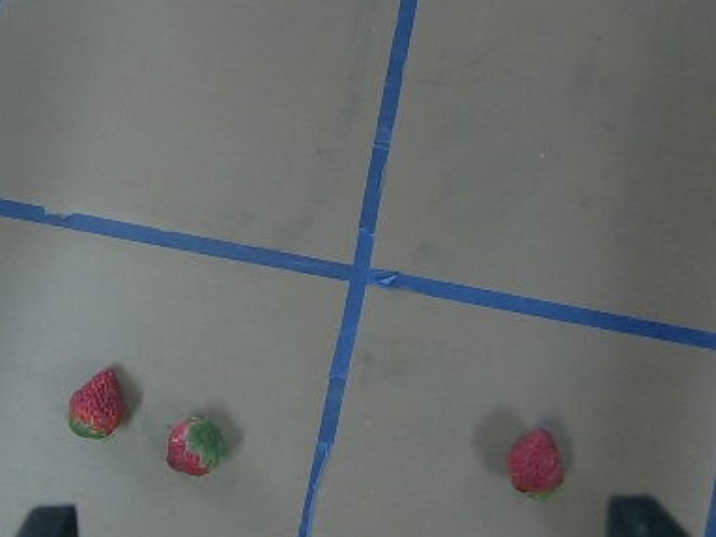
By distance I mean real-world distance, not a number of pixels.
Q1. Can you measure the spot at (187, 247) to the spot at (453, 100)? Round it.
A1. approx. 18 cm

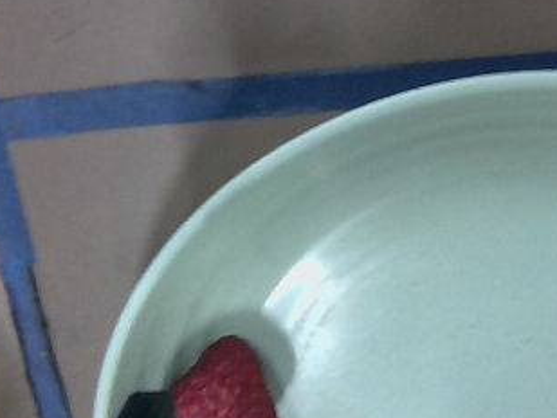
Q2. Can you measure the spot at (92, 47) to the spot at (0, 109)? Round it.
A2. approx. 3 cm

